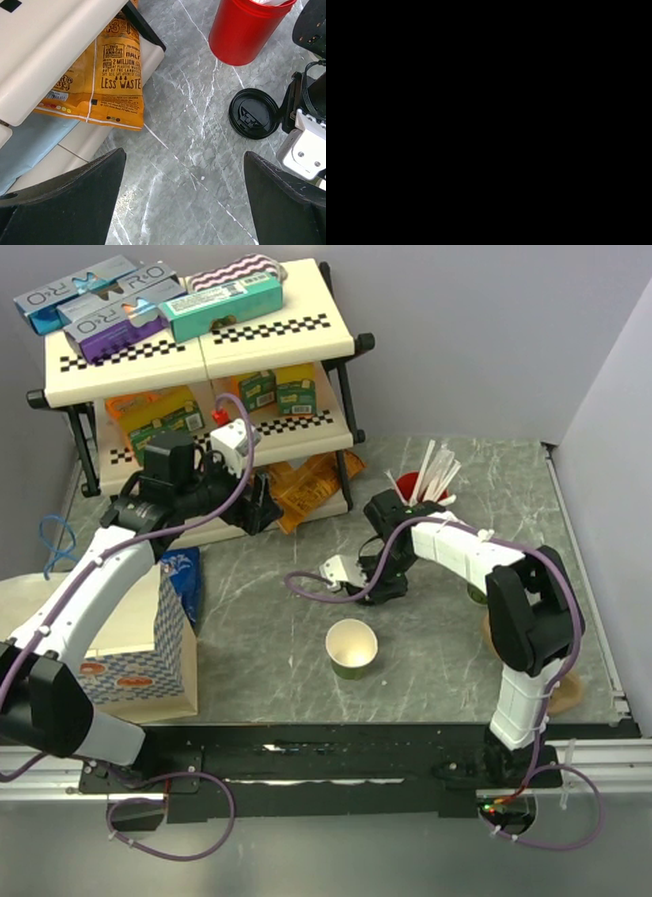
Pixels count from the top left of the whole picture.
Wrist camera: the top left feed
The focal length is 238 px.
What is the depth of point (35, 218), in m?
0.07
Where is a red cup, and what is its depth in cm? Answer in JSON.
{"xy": [248, 23], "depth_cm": 35.7}
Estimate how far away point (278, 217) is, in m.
0.09
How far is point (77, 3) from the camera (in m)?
0.19
